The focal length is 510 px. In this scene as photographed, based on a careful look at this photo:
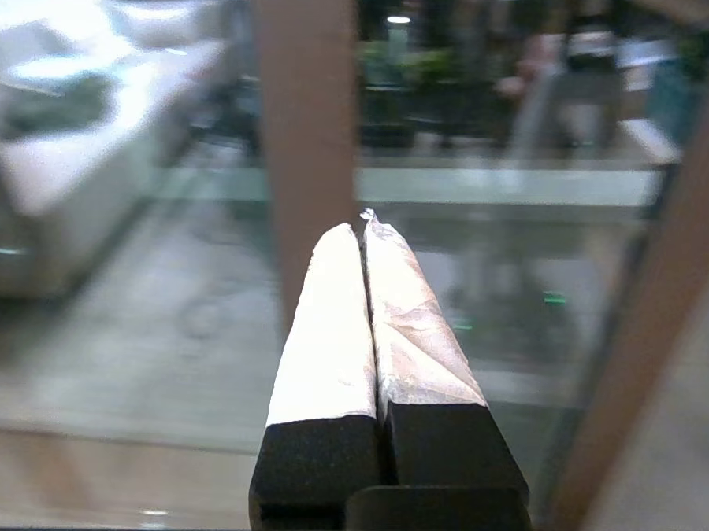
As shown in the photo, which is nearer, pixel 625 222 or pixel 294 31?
pixel 294 31

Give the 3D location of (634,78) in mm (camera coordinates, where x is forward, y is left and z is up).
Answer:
(473, -247, 166)

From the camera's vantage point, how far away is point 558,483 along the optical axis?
833 mm

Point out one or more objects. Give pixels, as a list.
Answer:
- pale sofa (46,136)

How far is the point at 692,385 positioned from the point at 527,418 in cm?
105.3

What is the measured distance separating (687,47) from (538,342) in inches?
13.89

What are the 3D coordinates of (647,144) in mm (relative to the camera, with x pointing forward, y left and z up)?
(508, -276, 115)

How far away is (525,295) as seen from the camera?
0.617 meters

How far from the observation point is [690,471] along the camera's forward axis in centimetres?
130.9

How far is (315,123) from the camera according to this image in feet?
1.354

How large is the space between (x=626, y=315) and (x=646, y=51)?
29.3 centimetres

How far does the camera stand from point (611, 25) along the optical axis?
44.8 centimetres

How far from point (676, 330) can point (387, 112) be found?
43.3 cm

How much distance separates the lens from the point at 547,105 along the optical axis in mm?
484

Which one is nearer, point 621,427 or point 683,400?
point 621,427

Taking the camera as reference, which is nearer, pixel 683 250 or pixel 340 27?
pixel 340 27

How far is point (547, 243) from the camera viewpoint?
1.891 feet

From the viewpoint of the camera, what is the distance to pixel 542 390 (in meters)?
0.711
